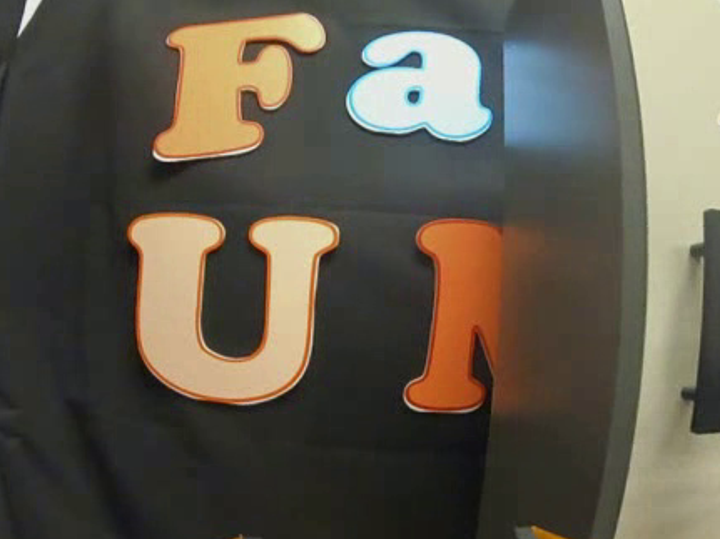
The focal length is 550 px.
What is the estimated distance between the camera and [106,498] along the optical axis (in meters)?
0.759

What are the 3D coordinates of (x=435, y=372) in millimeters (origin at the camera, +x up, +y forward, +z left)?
(-164, 728, -105)

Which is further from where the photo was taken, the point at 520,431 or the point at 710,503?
the point at 520,431

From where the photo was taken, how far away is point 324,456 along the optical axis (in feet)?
2.416

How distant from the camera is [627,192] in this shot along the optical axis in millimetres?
310

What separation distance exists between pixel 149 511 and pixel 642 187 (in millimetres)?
858

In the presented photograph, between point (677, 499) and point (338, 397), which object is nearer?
point (677, 499)

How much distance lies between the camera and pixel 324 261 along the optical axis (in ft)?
2.493

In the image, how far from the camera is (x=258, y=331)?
29.81 inches

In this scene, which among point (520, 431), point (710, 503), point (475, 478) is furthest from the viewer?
point (475, 478)

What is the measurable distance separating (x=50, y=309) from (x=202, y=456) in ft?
1.193

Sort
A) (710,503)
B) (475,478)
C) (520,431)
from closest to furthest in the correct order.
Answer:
(710,503) < (520,431) < (475,478)

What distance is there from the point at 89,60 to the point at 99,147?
0.209m

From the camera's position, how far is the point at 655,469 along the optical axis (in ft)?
0.930

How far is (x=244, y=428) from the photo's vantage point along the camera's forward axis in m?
0.747

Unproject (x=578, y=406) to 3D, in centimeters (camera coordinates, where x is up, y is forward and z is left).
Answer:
(-11.3, 35.7, -16.1)

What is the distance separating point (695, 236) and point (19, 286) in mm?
896

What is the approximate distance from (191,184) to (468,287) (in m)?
0.451

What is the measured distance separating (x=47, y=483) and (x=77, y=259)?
0.430 m

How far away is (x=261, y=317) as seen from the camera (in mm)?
758

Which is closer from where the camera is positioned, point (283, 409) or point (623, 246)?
point (623, 246)

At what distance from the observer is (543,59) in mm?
494

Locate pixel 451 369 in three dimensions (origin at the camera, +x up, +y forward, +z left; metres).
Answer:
(-0.159, 0.726, -0.128)
